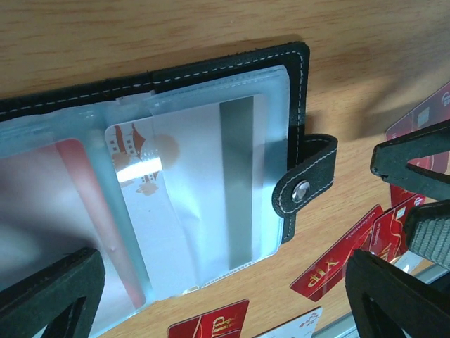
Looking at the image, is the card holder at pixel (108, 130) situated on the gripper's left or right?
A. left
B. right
A
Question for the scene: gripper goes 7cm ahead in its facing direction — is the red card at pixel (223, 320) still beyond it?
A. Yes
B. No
B
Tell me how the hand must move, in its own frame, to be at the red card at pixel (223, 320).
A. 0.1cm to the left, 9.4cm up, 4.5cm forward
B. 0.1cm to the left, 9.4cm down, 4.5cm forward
B
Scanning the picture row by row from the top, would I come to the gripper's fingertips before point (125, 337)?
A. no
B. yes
B
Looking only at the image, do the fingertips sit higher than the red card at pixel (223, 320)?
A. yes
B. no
A
